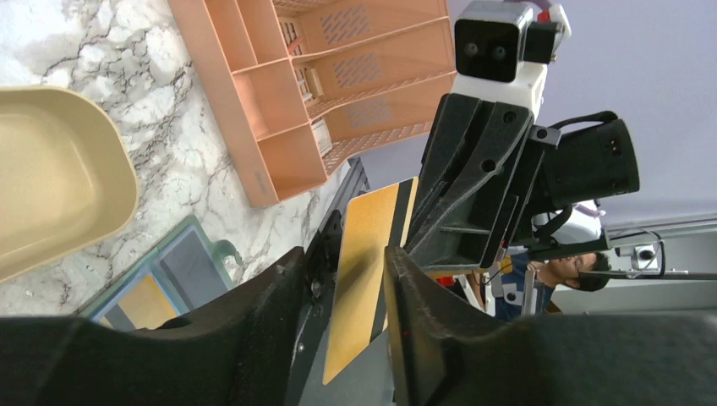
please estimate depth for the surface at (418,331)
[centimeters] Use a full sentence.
The surface at (418,331) has a depth from the camera of 7.0 centimeters.

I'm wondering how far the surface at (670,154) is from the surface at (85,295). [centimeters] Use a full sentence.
The surface at (85,295) and the surface at (670,154) sit about 97.4 centimeters from each other.

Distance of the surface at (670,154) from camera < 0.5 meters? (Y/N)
N.

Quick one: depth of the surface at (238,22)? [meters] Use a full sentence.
In camera coordinates, the surface at (238,22) has a depth of 0.406 meters.

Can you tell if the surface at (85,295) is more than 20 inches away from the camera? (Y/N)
N.

